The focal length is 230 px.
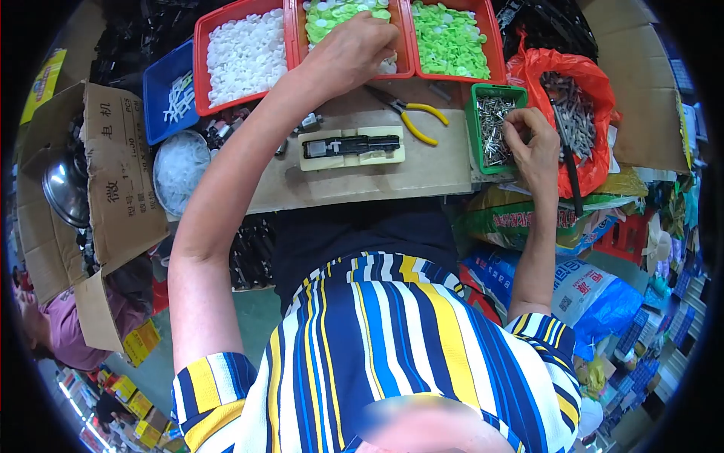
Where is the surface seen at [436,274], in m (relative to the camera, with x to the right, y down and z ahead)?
(0.115, 0.085, 0.347)

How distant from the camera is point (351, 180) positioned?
12.27 inches

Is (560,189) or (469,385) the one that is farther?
(560,189)

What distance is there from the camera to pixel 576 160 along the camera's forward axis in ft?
1.010

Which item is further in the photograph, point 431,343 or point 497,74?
point 497,74

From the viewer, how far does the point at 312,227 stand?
0.437m

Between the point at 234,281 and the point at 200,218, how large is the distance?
550 millimetres

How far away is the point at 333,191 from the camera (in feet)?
1.026

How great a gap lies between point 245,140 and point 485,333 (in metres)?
0.289

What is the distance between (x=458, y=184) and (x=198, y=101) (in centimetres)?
38.5

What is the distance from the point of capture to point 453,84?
28.6 centimetres

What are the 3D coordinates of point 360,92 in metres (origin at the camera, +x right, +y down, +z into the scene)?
(-0.004, -0.174, 0.283)

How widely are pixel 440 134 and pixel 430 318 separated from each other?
24.5cm

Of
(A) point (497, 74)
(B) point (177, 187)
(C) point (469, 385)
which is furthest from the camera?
(B) point (177, 187)

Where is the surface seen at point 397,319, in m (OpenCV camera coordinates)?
(0.033, 0.094, 0.206)

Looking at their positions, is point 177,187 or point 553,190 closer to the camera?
point 553,190

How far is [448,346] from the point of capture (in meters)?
0.177

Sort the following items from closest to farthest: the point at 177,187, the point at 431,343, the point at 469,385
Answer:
the point at 469,385
the point at 431,343
the point at 177,187

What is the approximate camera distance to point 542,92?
24.2 cm

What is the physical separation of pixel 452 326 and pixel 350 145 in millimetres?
236

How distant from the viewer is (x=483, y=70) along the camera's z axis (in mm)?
255

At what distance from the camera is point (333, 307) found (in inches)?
8.93

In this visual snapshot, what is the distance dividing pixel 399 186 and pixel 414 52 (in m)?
0.183
